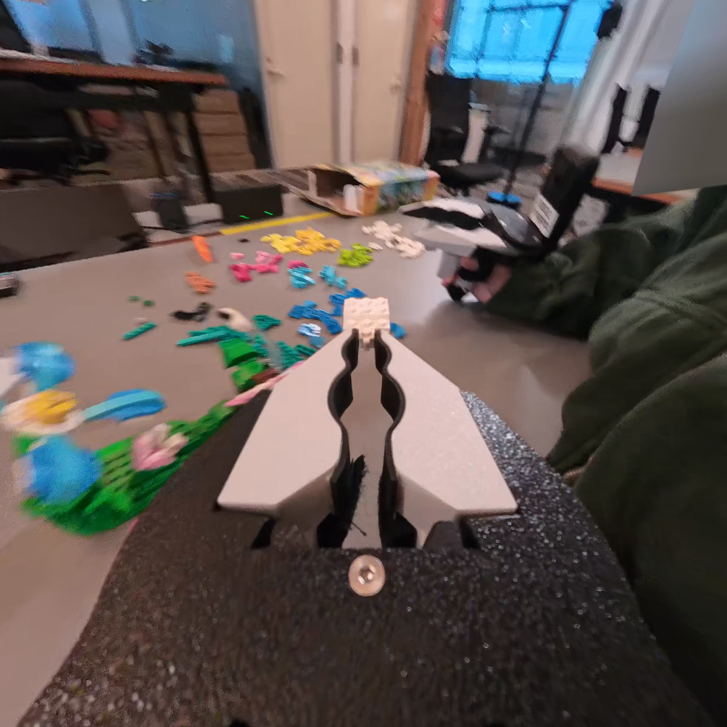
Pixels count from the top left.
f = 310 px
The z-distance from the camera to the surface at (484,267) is 35 cm.
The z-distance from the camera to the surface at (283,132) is 370 cm.
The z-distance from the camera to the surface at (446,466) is 7 cm.
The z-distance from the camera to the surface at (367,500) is 22 cm.
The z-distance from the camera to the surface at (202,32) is 286 cm.
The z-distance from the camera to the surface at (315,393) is 9 cm.
